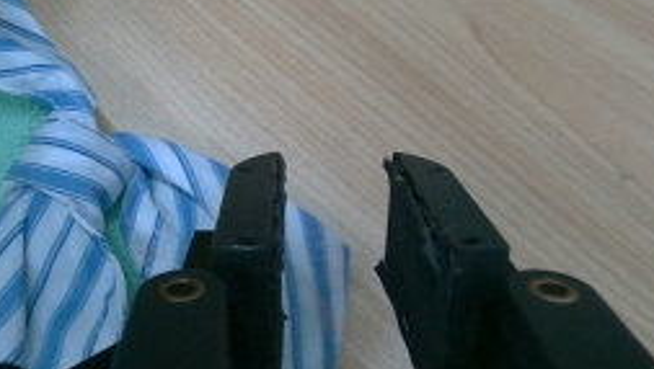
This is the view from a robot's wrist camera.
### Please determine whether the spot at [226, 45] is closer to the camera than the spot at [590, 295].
No

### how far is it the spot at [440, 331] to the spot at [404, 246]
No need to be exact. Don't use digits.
Two centimetres

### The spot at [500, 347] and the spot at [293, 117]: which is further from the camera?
The spot at [293, 117]

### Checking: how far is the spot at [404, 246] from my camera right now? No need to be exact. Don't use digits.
Ten centimetres

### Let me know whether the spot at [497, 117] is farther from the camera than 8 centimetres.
Yes

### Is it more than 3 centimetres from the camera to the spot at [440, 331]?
Yes

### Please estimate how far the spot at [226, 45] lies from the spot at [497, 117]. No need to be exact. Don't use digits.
Eight centimetres

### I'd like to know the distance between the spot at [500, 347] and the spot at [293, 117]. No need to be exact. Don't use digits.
Nine centimetres

